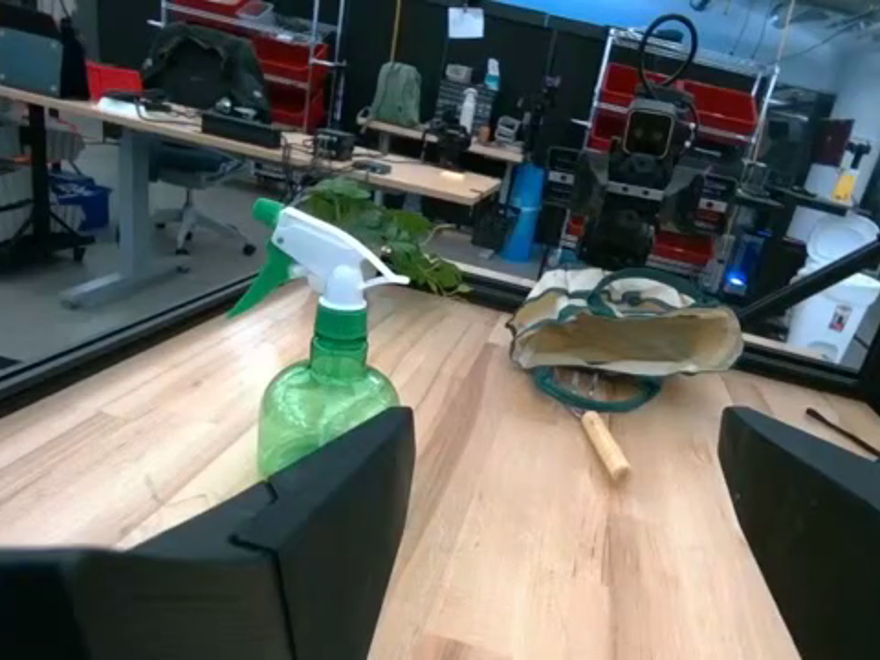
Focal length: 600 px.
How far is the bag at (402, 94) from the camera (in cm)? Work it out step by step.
True size ≈ 28.2 cm
Edge pixels: (375, 89), (420, 98)
Size in the image = sqrt((420 - 375)^2 + (98 - 89)^2) = 46 px
Distance = focal length * true size / size in the image = 600 * 28.2 / 46 = 367.8 cm
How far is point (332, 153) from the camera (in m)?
2.271
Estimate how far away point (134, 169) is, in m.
2.579
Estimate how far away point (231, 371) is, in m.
0.484
